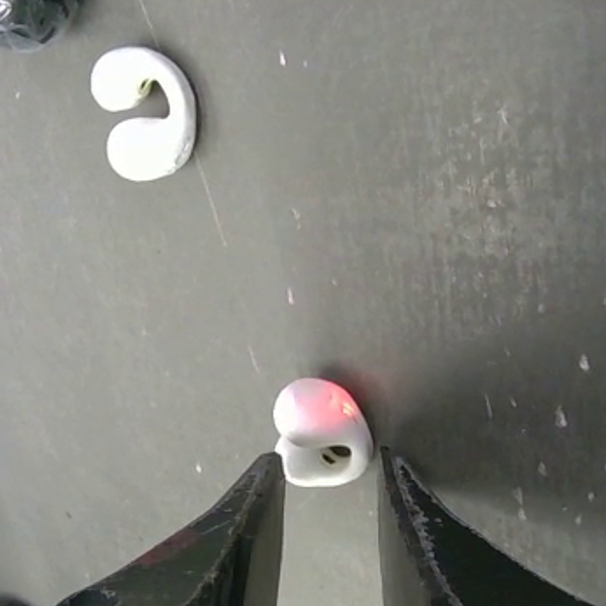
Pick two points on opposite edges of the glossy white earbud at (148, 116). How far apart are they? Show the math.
Actual size ≈ 2.7 cm
Edges: (131, 48), (163, 176)
Apparent size = √((163 - 131)² + (176 - 48)²) = 132 px
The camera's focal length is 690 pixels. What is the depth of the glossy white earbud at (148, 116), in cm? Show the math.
Depth = focal length × actual size / apparent size = 690 × 2.7 / 132 = 14.1 cm
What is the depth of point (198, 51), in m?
0.141
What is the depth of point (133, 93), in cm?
14.7
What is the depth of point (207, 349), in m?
0.180
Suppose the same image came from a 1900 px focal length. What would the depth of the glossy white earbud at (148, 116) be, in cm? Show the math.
Depth = focal length × actual size / apparent size = 1900 × 2.7 / 132 = 38.9 cm
